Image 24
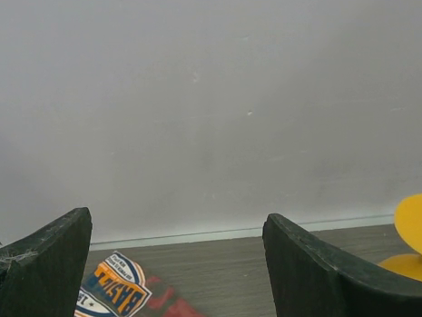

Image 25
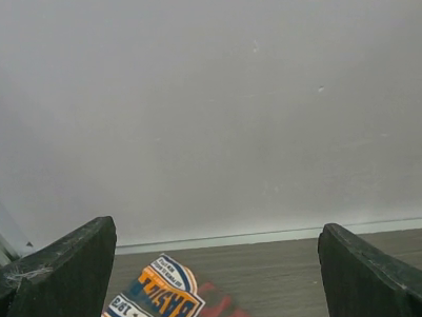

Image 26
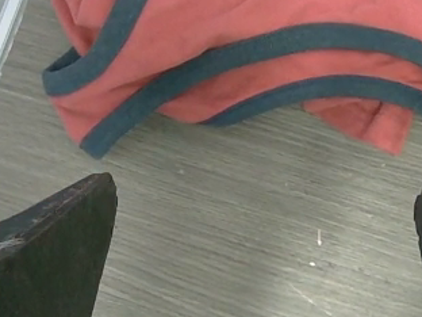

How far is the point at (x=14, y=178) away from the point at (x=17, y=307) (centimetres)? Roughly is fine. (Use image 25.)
52 centimeters.
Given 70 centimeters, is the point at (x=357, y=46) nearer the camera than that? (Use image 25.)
Yes.
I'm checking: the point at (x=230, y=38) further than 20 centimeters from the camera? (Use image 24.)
Yes.
